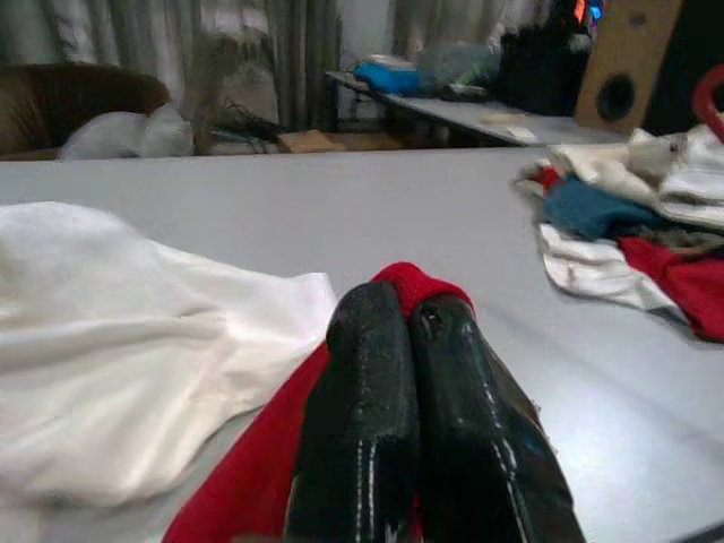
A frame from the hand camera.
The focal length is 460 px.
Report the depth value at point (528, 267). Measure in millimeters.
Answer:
428 mm
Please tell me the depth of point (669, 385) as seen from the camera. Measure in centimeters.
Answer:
29.8 cm
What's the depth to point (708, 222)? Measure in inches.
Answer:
15.9 in
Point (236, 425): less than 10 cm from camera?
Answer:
no
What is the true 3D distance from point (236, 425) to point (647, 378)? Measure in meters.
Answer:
0.261 m
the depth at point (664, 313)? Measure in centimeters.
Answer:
36.8 cm
